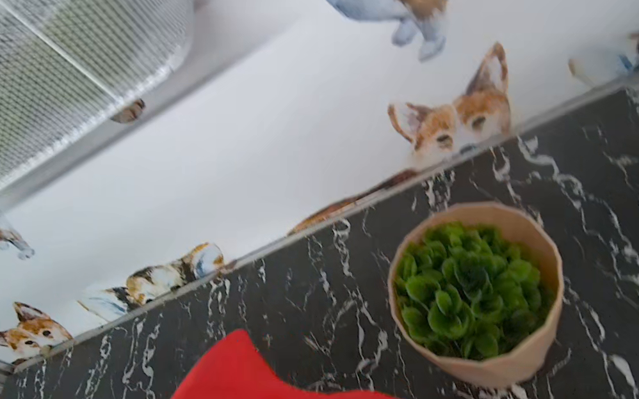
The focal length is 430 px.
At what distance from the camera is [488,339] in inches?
12.59

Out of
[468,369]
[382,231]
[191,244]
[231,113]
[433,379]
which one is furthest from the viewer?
[191,244]

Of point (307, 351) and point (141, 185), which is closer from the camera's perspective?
point (307, 351)

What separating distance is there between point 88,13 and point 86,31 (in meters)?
0.012

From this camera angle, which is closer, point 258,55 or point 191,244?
point 258,55

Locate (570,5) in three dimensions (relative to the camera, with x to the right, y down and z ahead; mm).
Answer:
(256, -183, 454)

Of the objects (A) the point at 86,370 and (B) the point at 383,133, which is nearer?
(B) the point at 383,133

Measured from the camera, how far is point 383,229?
570mm

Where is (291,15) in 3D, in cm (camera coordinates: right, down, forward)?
(-2.7, -16.8, 44.1)

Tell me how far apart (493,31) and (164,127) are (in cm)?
38.3

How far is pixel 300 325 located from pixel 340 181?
7.52 inches

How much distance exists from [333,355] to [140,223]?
336mm

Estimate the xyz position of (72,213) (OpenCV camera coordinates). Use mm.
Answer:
(-345, 20, 606)

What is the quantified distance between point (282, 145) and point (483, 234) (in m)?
0.276

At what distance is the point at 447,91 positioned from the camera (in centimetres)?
51.7

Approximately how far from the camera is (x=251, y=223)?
643mm

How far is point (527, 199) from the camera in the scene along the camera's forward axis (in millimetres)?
494

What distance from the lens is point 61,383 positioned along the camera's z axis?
28.95 inches

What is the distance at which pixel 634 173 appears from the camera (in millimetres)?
450

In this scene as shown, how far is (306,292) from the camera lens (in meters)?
0.577

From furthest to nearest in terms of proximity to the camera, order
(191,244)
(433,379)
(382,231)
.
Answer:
(191,244) → (382,231) → (433,379)

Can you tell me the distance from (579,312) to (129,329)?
667 millimetres

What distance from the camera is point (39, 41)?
0.305 meters
